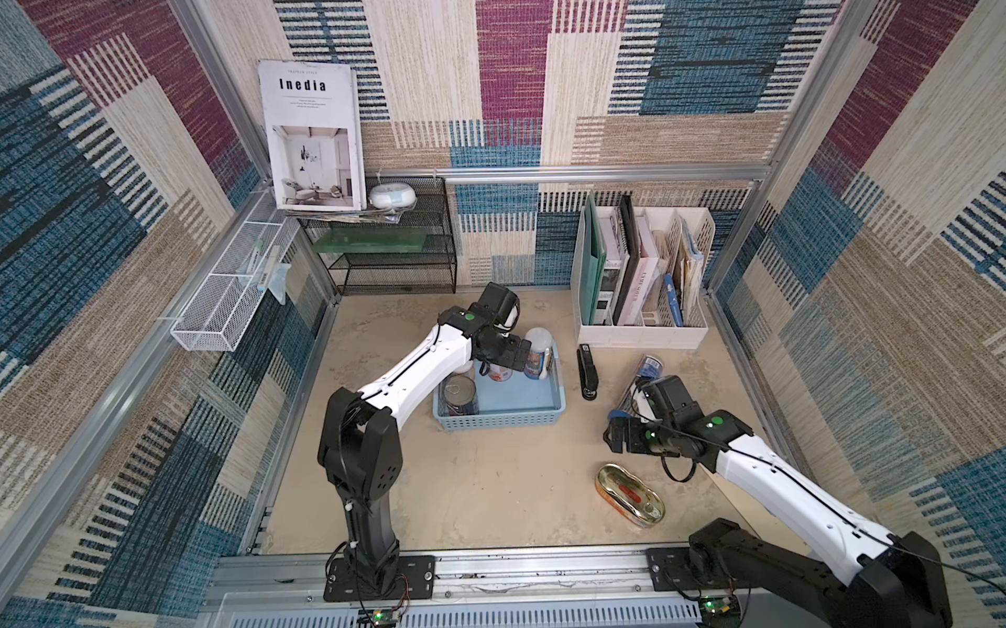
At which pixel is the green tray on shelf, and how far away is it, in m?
(380, 239), 1.073 m
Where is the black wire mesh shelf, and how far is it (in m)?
(431, 270), 1.214 m
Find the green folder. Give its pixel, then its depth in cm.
(593, 254), 86.4 cm
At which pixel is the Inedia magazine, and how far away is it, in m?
(315, 126), 0.781 m
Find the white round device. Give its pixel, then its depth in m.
(399, 194), 0.883 m
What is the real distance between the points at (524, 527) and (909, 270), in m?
0.819
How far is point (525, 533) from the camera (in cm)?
80.5
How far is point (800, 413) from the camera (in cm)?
91.1
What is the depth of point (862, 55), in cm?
73.5
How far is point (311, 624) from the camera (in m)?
0.709
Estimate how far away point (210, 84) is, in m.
0.775
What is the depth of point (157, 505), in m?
0.645
